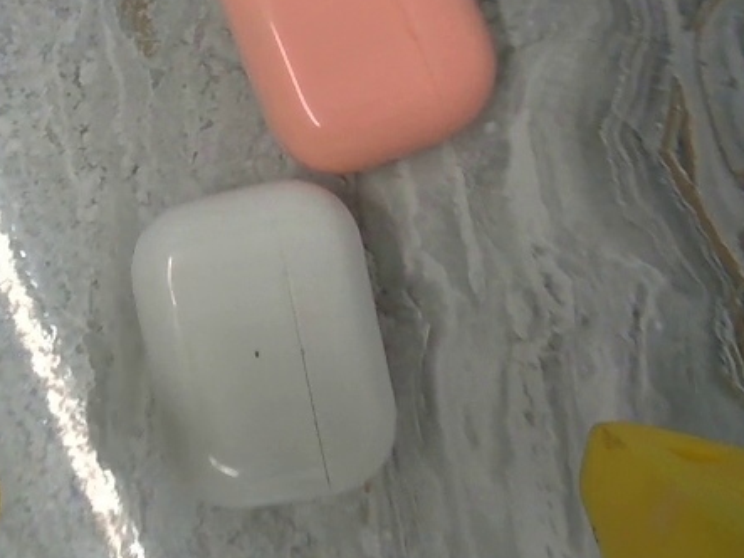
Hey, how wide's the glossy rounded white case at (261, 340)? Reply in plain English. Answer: The physical width of the glossy rounded white case at (261, 340) comes out to 4.3 centimetres.
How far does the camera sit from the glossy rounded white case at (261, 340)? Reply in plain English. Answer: Along the camera's viewing axis, the glossy rounded white case at (261, 340) is 11.6 centimetres out.
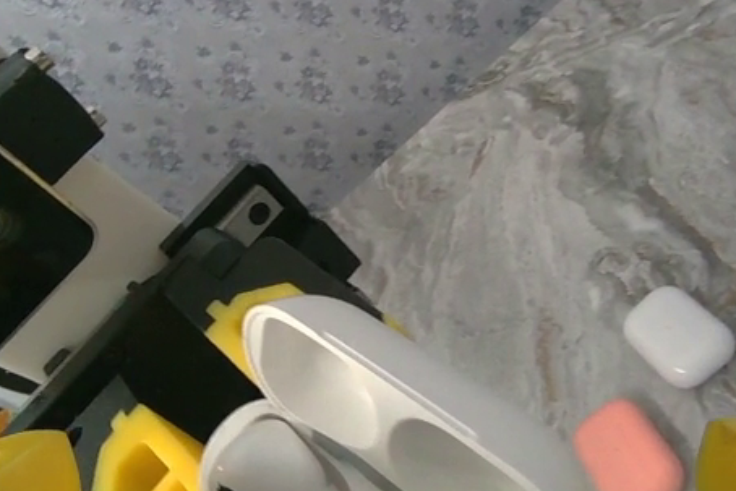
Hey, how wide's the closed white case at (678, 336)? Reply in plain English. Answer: The physical width of the closed white case at (678, 336) comes out to 5.7 centimetres.
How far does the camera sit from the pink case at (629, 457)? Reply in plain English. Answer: Along the camera's viewing axis, the pink case at (629, 457) is 33.2 centimetres out.
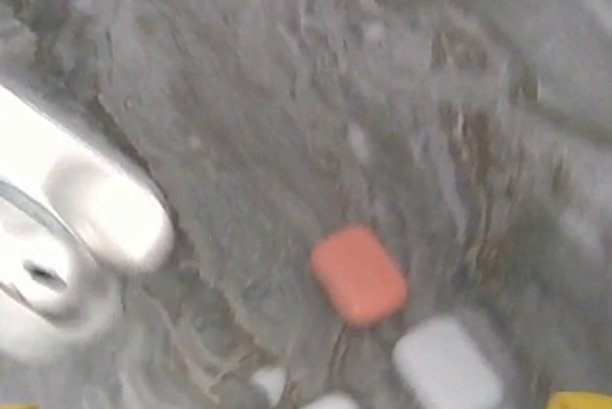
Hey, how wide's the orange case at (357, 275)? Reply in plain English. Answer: The physical width of the orange case at (357, 275) comes out to 4.5 centimetres.
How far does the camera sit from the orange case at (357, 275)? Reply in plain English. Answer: Along the camera's viewing axis, the orange case at (357, 275) is 43.9 centimetres out.
